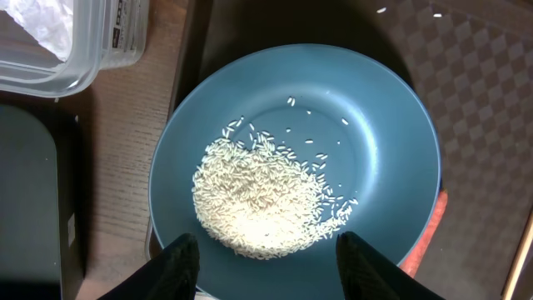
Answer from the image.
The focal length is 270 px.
[request] If one arm comes in from the left edge of the photo and another from the right, which arm is nearer to the light-blue bowl located at 384,161, right or left?
[A] right
[B] left
[reply] A
[request] Would pulling the light-blue bowl located at 384,161 to the right bring it closer to the centre of the photo?
[A] no
[B] yes
[reply] A
